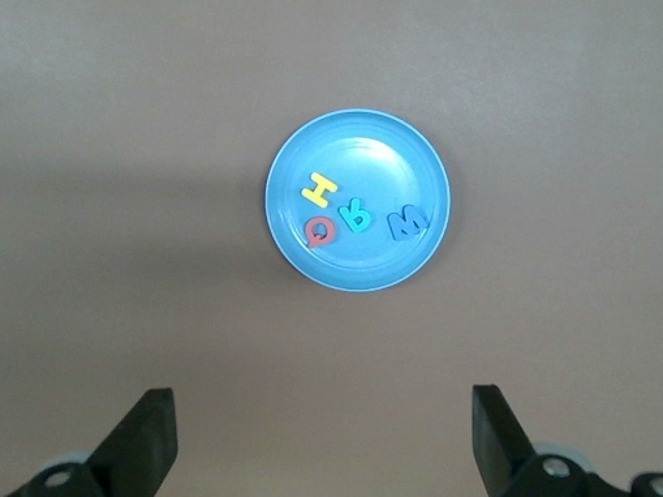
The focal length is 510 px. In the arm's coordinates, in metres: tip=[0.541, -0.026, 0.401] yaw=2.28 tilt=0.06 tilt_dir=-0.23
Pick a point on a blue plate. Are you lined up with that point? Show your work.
Blue plate: at (357, 187)
Where the gripper would land: (362, 208)
Offset right in the image ≈ -0.005 m
Offset up in the image ≈ 0.024 m
Image right, in the arm's axes = (cos(yaw), sin(yaw)) = (cos(2.28), sin(2.28)) = (-0.651, 0.759)
Image up, in the arm's axes = (-sin(yaw), cos(yaw)) = (-0.759, -0.651)
Move = offset right · image right + offset up · image up = -0.005 · (-0.651, 0.759) + 0.024 · (-0.759, -0.651) = (-0.015, -0.019) m
Target = tip + move = (0.541, -0.026) + (-0.015, -0.019) = (0.526, -0.045) m
Length of the move = √((-0.015)² + (-0.019)²) = 0.024 m
Lined up (within 0.02 m)? 0.024 ≥ 0.02, so no
